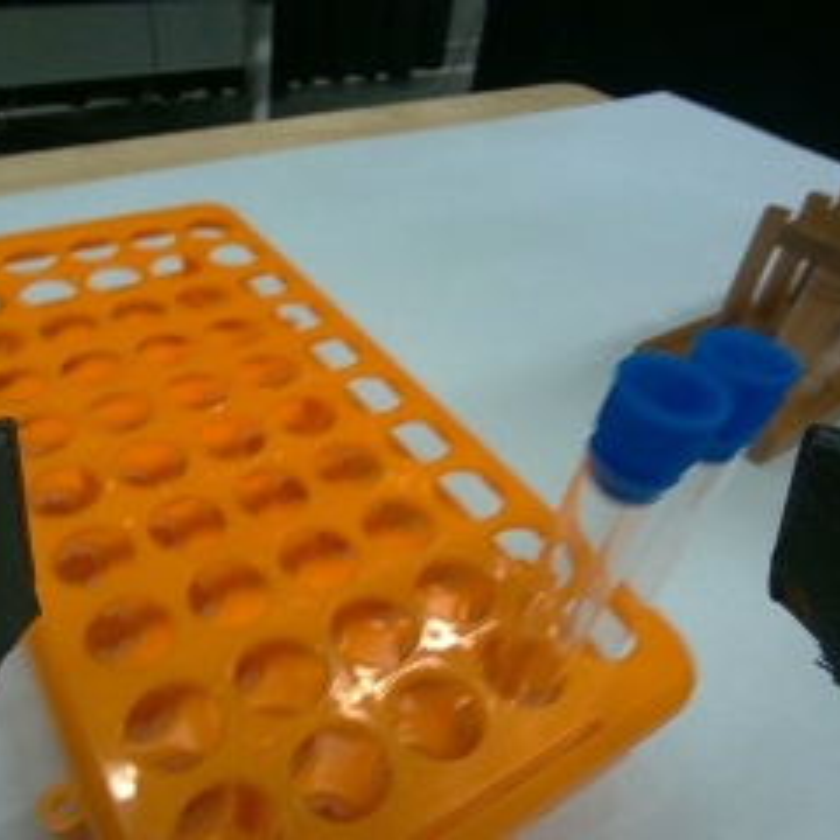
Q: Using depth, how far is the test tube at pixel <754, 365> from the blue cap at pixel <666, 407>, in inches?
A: Around 1.1 in, point to point.
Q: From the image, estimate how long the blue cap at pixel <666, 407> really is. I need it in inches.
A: Probably 0.9 in.
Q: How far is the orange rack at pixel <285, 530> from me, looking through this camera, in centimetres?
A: Looks like 18.0 cm.
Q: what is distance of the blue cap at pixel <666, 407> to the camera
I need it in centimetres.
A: Somewhere near 10.7 cm.
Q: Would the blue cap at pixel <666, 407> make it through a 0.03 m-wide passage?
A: Yes
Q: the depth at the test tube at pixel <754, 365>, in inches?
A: Depth: 4.8 in.
